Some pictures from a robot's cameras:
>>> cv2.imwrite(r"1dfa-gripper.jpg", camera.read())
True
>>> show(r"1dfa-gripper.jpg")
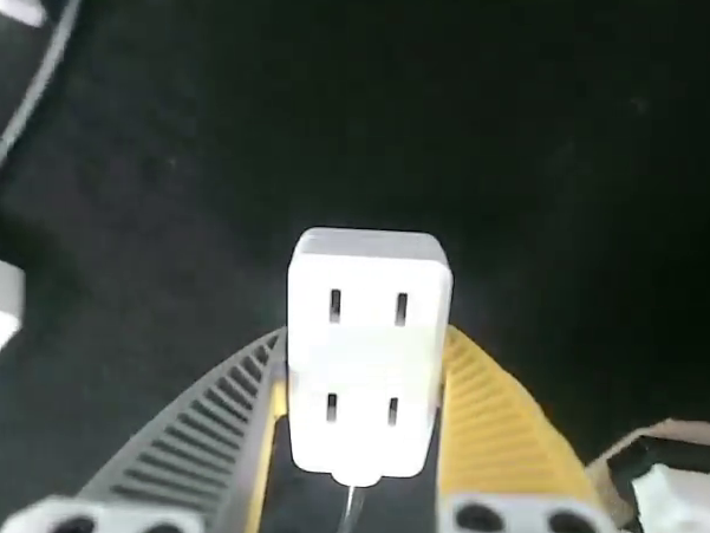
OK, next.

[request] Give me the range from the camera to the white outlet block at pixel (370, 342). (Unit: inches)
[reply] Approx. 4.2 inches.
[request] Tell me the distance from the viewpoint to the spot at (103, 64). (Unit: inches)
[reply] Approx. 4.3 inches.
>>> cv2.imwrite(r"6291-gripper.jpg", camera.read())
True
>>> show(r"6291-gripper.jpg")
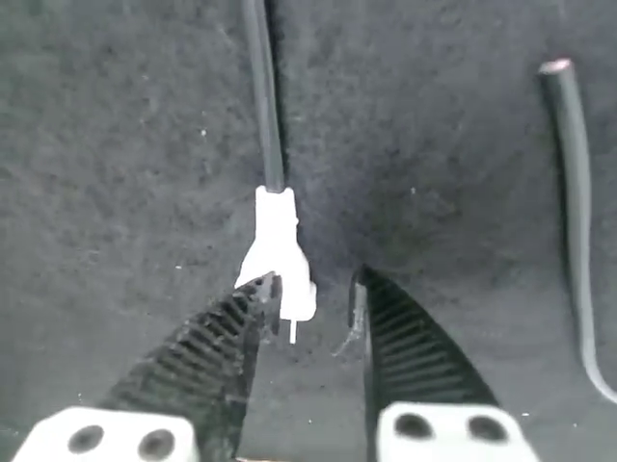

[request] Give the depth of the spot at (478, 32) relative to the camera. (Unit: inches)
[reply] Approx. 3.3 inches.
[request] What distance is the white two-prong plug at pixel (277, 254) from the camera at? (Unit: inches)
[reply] Approx. 4.9 inches.
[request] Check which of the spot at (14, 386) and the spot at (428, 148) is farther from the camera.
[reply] The spot at (14, 386).
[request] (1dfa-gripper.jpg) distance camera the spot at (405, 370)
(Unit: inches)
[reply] Approx. 4.2 inches.
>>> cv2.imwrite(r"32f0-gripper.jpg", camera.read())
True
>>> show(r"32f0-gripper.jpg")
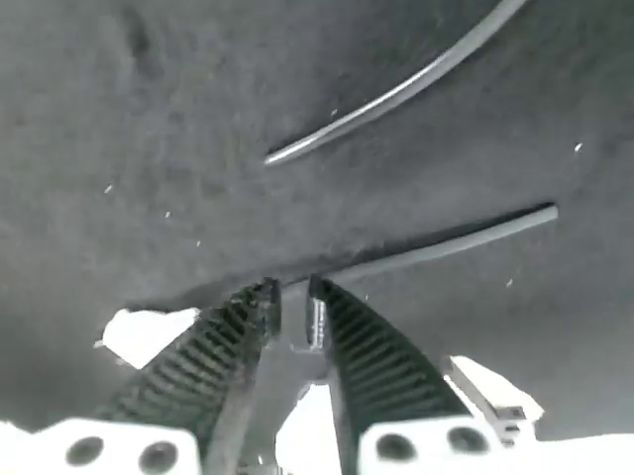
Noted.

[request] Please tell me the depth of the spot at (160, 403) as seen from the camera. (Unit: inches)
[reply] Approx. 3.4 inches.
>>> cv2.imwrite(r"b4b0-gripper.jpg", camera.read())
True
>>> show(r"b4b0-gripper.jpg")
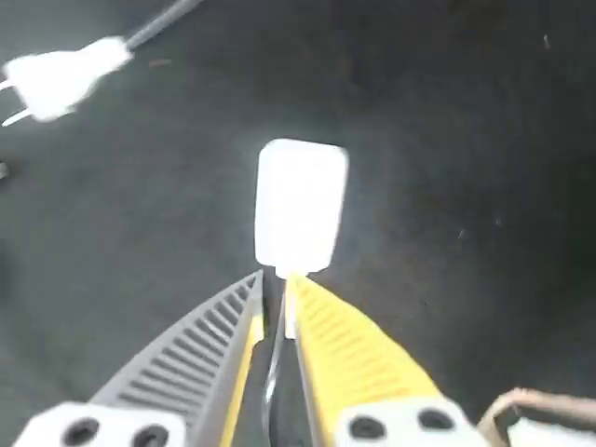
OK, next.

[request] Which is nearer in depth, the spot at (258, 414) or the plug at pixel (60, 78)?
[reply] The plug at pixel (60, 78).
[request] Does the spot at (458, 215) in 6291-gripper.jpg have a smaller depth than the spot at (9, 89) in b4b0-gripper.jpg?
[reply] Yep.
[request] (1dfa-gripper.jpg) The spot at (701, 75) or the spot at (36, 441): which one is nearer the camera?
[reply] The spot at (701, 75).
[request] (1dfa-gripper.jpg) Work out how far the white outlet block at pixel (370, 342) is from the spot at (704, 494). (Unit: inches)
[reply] Approx. 3.7 inches.
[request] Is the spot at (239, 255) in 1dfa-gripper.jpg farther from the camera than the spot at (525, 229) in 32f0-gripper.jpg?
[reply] Nope.
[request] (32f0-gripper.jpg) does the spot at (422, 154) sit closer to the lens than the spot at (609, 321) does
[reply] Yep.
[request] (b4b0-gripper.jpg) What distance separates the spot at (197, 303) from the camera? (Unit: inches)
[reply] Approx. 7.3 inches.
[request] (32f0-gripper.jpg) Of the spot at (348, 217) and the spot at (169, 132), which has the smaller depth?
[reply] The spot at (169, 132).
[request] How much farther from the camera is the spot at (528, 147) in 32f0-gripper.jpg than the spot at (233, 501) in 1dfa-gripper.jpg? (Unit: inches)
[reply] 2.1 inches.
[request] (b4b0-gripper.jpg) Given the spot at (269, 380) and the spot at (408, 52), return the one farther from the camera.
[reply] The spot at (269, 380).
